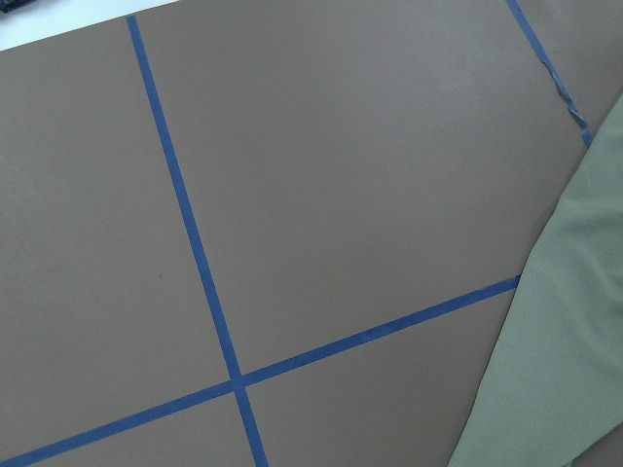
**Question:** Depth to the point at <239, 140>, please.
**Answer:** 44.8 centimeters

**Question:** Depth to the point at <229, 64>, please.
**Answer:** 46.9 centimeters

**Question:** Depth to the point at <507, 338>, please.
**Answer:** 40.3 centimeters

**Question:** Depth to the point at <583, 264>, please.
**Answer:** 41.9 centimeters

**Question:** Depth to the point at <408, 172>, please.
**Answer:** 44.3 centimeters

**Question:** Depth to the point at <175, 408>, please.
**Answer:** 38.6 centimeters

